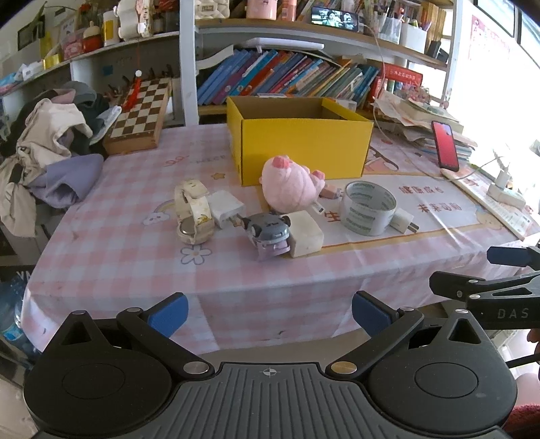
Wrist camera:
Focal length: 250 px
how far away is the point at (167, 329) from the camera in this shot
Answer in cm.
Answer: 11.0 centimeters
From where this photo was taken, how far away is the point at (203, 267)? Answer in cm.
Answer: 28.5 centimeters
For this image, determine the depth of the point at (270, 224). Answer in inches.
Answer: 10.8 inches
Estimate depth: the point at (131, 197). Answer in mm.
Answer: 389 millimeters
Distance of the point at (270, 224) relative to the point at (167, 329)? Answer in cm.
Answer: 18.0 centimeters
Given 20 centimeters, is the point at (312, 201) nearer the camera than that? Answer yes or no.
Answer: no
